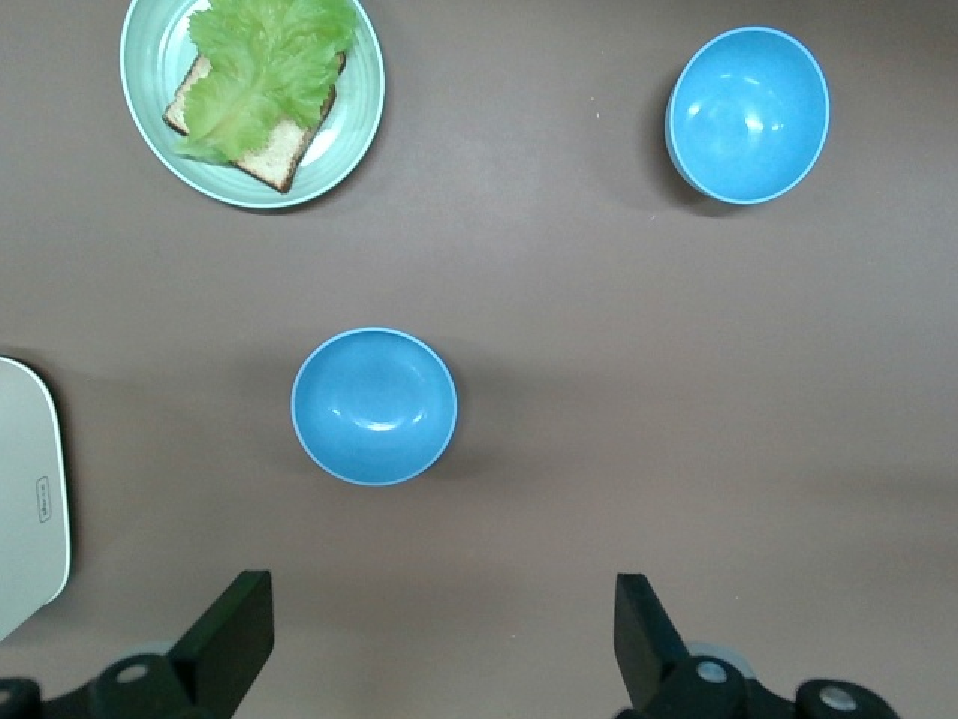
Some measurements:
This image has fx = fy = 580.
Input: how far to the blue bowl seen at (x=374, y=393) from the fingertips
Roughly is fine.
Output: 15 inches
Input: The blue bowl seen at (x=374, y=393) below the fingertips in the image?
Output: no
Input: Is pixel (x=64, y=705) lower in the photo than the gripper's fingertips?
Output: yes
